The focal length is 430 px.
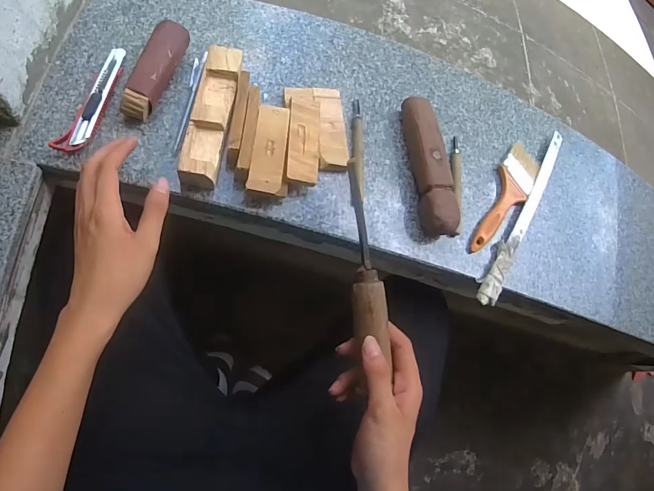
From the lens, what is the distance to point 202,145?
1.313 ft

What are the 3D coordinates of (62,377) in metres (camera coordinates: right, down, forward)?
(-0.209, 0.108, 0.282)

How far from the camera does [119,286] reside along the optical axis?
32.0cm

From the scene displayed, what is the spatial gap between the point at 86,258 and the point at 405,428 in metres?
0.308

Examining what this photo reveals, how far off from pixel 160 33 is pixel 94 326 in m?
0.317

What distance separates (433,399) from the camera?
43.42 inches

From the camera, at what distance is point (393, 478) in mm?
332

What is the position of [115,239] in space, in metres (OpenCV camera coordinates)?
(-0.171, -0.006, 0.317)

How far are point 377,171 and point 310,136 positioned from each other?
8.9 centimetres

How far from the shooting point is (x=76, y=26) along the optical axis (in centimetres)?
42.2

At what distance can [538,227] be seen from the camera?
1.731 ft

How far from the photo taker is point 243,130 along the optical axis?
0.408 meters

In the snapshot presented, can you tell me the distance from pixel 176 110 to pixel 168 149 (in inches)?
1.96

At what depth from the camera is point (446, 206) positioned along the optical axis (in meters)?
0.442

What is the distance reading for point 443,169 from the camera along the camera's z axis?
1.496ft

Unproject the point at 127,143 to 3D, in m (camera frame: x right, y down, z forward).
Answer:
(-0.177, -0.095, 0.348)

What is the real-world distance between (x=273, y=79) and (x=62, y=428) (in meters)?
0.429

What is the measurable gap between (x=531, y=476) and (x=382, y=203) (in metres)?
1.259
